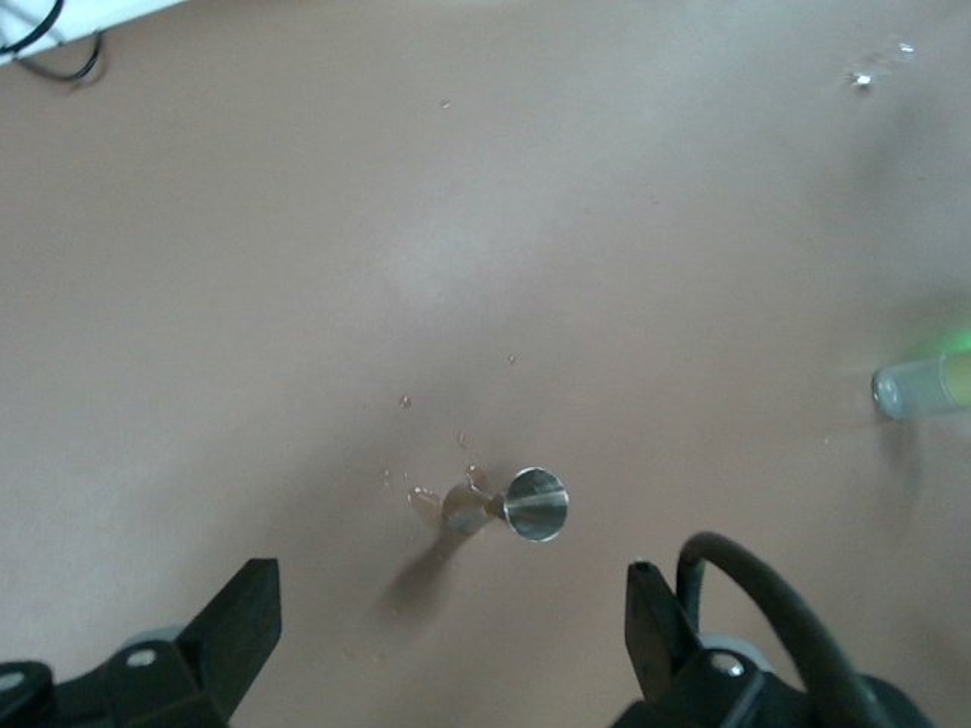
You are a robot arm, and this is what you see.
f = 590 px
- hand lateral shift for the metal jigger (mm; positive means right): 40
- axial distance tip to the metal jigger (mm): 232
